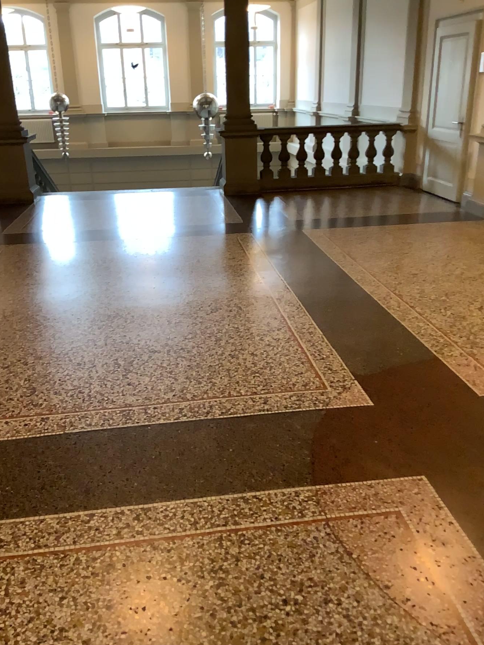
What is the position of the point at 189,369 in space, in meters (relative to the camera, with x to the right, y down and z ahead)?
(-0.30, 0.26, 3.27)

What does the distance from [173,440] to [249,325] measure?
137cm

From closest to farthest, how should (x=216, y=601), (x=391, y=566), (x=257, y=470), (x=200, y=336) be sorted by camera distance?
(x=216, y=601) < (x=391, y=566) < (x=257, y=470) < (x=200, y=336)

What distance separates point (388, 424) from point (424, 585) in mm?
938

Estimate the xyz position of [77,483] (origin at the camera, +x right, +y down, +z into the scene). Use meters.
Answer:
(-0.66, 0.64, 2.33)

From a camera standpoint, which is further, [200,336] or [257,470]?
[200,336]

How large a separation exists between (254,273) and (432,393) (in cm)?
222

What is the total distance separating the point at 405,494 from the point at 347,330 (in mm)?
1605

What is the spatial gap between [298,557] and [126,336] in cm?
208

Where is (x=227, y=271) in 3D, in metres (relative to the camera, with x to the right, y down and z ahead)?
(-0.12, -0.44, 4.95)

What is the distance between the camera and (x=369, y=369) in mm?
3246

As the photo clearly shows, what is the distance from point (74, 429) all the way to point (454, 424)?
1.75 m

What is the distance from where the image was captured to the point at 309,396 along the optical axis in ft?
9.74

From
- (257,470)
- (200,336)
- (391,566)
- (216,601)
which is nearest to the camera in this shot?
(216,601)

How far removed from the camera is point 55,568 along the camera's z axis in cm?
194

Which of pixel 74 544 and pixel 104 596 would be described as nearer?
pixel 104 596

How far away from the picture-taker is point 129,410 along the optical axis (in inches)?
113

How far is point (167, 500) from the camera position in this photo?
88.4 inches

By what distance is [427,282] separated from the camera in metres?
4.64

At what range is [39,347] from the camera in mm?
3565

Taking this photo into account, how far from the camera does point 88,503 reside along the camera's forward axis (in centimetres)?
223

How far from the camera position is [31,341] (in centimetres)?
365

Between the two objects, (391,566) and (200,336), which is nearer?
(391,566)
